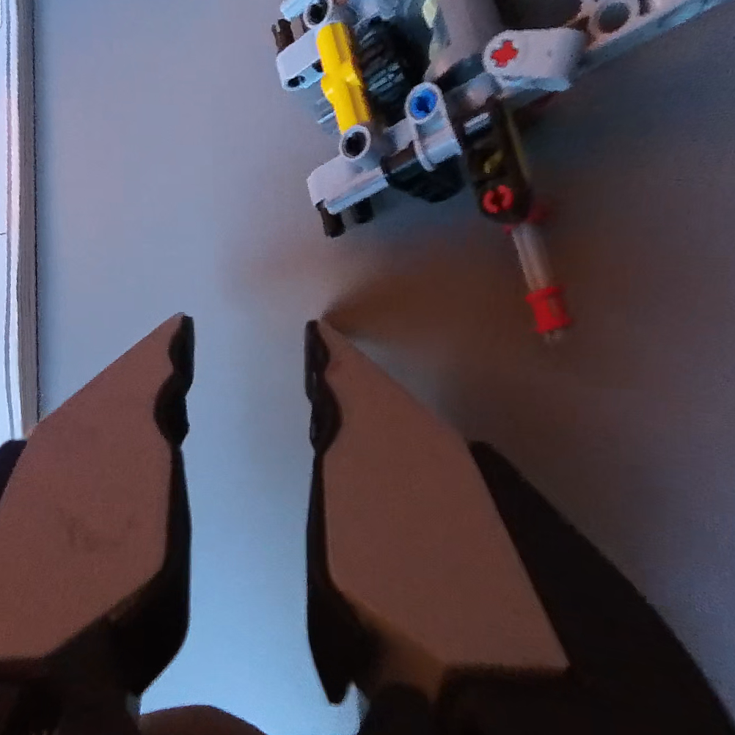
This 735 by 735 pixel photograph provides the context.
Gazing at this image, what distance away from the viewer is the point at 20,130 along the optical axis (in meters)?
0.18

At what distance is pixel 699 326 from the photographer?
5.13 inches

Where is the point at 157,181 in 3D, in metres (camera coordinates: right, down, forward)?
(-0.066, -0.057, 0.172)

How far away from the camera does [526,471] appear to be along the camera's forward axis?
140 mm

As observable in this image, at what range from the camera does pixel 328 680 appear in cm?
13.8

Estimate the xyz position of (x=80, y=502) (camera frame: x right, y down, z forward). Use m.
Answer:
(-0.040, 0.019, 0.075)

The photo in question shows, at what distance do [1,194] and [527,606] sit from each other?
20.6 centimetres

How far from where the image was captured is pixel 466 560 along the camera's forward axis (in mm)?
78

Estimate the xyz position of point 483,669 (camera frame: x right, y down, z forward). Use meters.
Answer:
(0.011, 0.032, 0.066)

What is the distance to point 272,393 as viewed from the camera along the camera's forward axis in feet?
0.52

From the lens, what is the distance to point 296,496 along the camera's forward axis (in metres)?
0.16

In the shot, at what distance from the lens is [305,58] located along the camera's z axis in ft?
0.45

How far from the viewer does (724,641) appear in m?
0.13
